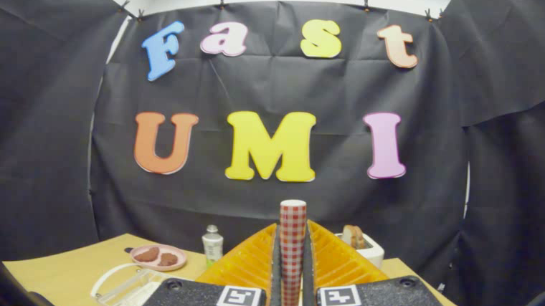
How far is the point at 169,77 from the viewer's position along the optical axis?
92.6cm

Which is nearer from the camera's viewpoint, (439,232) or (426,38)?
(439,232)

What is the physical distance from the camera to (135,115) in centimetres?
92.2

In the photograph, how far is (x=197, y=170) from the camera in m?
0.89

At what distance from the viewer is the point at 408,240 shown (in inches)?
31.12

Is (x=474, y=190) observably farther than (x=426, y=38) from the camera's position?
No

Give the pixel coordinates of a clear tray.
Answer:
[125,288]

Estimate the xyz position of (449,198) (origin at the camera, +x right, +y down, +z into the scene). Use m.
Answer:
(0.758, 0.252, 0.772)

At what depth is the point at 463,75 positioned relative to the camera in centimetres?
71.8

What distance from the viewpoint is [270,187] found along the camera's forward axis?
2.858ft

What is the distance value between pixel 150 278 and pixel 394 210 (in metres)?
0.91

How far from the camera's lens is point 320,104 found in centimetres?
89.1

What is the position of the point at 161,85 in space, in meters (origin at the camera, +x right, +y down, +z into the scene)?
(-0.513, -0.336, 0.925)

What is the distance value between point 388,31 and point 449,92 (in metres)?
0.46

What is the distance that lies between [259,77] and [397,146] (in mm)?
654

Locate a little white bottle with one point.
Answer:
(212, 244)

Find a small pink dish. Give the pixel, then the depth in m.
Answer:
[158,256], 0.674 m

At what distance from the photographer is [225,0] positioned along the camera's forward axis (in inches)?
37.85

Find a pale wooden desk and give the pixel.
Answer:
[64,277]

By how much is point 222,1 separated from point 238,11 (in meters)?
0.13
